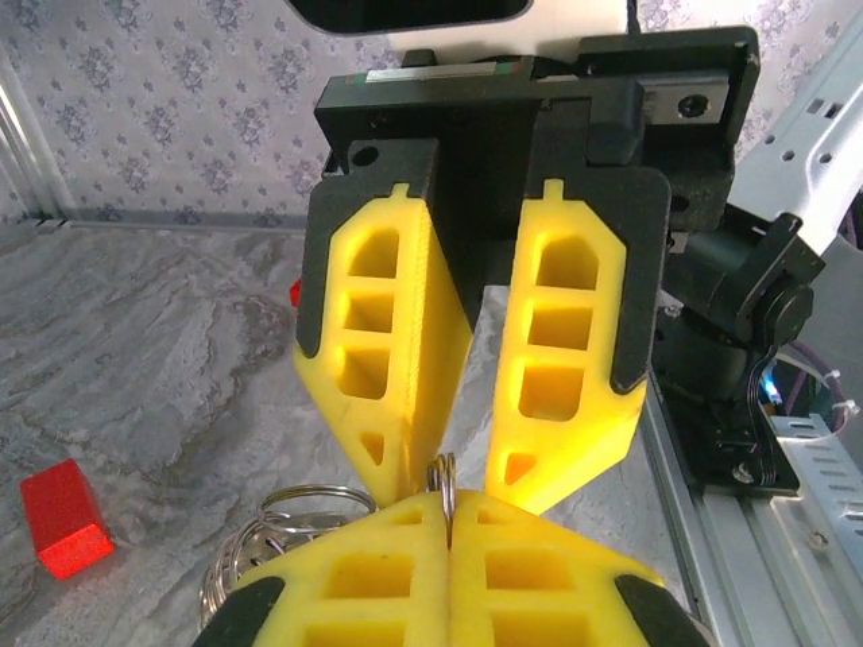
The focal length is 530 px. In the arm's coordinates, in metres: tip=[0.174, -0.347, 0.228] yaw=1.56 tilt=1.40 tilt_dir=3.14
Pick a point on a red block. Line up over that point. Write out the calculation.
Red block: at (70, 535)
Spot straight below the gripper: below the picture
Gap right in the picture ≈ -0.207 m
Gap up in the picture ≈ 0.109 m
Picture right, in the arm's axes = (cos(yaw), sin(yaw)) = (cos(1.56), sin(1.56)) = (0.011, 1.000)
Picture up, in the arm's axes = (-sin(yaw), cos(yaw)) = (-1.000, 0.011)
Move = gap right × picture right + gap up × picture up = -0.207 × (0.011, 1.000) + 0.109 × (-1.000, 0.011) = (-0.111, -0.206) m
New position = tip + move = (0.174, -0.347) + (-0.111, -0.206) = (0.063, -0.553) m
Length of the move = √((-0.111)² + (-0.206)²) = 0.234 m
Already lined up (within 0.02 m)? 0.234 ≥ 0.02, so no
